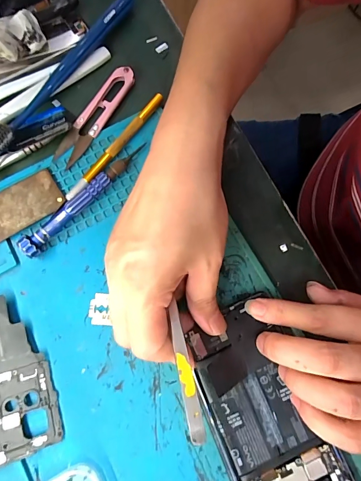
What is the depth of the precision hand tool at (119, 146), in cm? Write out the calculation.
Edges: (162, 95), (68, 200)
Actual size across the line of sight ~ 11.5 cm
Size in pixels = sqrt((162 - 68)**2 + (200 - 95)**2) = 141 px
Focal length ~ 330 px
Distance from the camera = focal length * actual size / size in pixels = 330 * 11.5 / 141 = 26.9 cm
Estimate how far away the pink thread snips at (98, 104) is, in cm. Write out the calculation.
Edges: (126, 66), (54, 160)
Actual size across the line of sight ~ 10.0 cm
Size in pixels = sqrt((126 - 54)**2 + (160 - 66)**2) = 118 px
Distance from the camera = focal length * actual size / size in pixels = 330 * 10.0 / 118 = 28.0 cm
